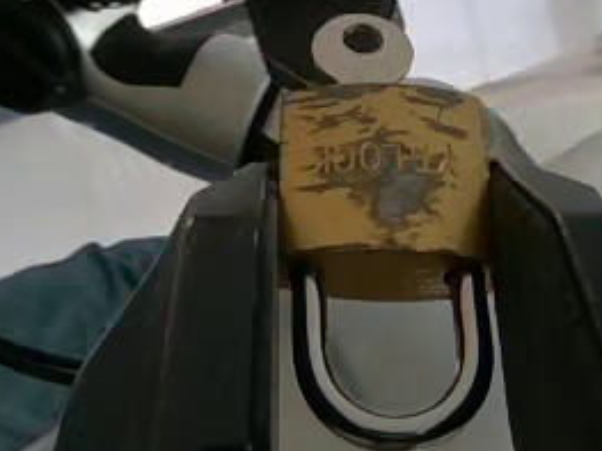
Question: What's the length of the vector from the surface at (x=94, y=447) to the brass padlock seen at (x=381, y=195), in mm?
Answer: Roughly 44 mm in a straight line.

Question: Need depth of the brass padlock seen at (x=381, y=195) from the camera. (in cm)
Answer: That's 9.8 cm.

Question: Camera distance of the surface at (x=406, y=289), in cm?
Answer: 10.6 cm or so.

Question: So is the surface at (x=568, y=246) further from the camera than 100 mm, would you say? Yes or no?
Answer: No

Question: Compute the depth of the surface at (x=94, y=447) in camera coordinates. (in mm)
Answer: 67 mm, roughly.

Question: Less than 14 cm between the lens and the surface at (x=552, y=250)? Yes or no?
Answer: Yes

